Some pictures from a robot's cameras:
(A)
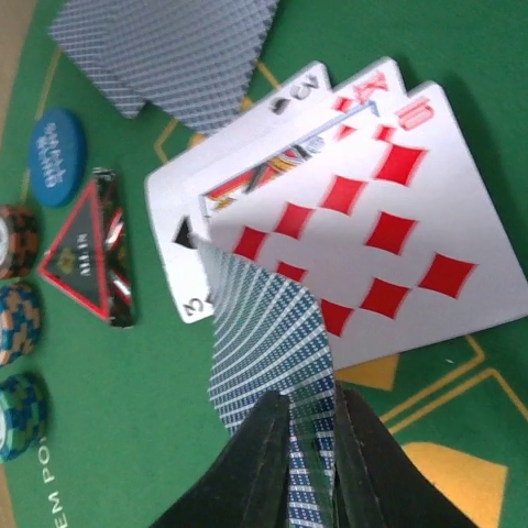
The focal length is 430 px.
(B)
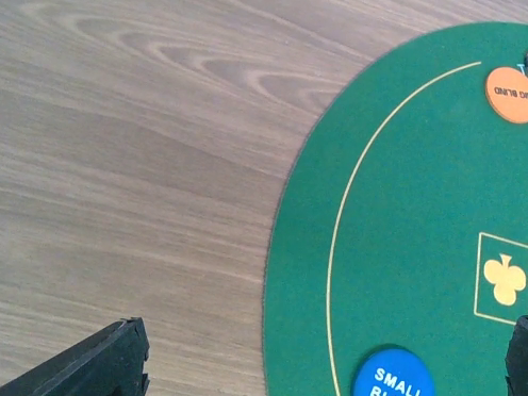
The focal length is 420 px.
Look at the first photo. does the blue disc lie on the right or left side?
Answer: Left
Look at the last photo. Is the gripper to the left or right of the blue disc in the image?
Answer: Left
